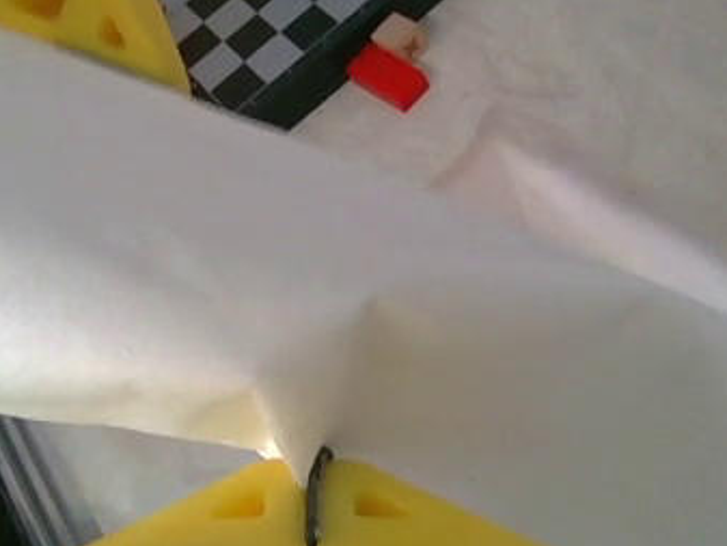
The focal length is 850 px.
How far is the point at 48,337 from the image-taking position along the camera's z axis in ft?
0.346

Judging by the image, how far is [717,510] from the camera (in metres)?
0.148

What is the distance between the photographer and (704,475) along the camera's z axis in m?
0.146

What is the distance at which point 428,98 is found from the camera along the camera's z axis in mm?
678

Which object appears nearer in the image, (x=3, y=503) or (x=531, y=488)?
(x=531, y=488)

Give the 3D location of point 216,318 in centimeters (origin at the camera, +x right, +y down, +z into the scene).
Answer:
(-1.8, 0.6, 10.6)

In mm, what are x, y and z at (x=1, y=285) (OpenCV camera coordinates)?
(-46, 2, 104)

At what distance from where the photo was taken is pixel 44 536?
617 millimetres

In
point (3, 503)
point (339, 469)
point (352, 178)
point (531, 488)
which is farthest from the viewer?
point (3, 503)

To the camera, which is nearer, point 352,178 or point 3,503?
point 352,178

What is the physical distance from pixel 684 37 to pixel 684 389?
549mm

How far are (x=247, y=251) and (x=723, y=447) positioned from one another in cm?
8.7

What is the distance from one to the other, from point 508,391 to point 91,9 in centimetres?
9.6

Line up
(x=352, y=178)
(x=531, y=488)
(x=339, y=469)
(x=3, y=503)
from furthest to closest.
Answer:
(x=3, y=503) > (x=531, y=488) > (x=352, y=178) > (x=339, y=469)

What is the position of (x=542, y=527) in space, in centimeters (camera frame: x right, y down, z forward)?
(2.9, 4.1, 14.4)

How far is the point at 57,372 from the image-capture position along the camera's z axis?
108 mm

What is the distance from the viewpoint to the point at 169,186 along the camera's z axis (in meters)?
0.111

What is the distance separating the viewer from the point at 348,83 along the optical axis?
715 mm

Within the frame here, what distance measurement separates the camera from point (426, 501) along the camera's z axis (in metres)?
0.082

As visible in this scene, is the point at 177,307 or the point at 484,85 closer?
the point at 177,307

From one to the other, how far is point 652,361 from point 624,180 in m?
0.477

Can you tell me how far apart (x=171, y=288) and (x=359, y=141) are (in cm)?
58.7
